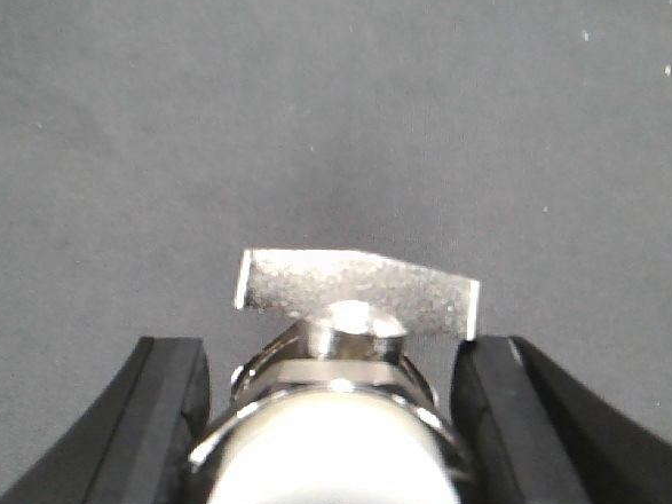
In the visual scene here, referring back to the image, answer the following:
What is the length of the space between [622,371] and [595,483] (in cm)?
41.2

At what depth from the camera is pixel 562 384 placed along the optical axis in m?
0.097

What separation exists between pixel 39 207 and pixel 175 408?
0.448 meters

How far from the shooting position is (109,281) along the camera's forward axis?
0.452 meters

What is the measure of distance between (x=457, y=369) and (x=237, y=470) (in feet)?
0.174

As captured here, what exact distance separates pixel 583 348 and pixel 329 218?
0.748 feet

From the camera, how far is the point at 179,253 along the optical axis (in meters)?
0.468

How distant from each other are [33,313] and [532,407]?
1.418 ft

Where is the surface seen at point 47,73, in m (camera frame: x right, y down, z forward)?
(-0.278, -0.172, 0.539)

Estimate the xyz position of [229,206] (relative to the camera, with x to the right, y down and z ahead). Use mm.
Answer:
(-93, -39, 490)

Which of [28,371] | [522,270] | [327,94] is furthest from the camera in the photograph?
[327,94]

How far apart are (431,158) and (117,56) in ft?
1.064

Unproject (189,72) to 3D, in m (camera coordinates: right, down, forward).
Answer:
(-0.146, -0.179, 0.556)

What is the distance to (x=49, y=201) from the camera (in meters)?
0.480

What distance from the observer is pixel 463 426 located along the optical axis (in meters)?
0.108

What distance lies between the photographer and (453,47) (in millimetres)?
575

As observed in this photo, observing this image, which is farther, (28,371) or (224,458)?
(28,371)

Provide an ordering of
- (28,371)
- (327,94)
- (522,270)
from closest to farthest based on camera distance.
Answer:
(28,371)
(522,270)
(327,94)

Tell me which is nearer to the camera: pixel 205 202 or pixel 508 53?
pixel 205 202

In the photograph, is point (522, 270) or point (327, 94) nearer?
point (522, 270)

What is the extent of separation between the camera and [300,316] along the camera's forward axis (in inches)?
4.45

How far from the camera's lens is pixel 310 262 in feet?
0.373

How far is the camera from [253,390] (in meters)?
0.099
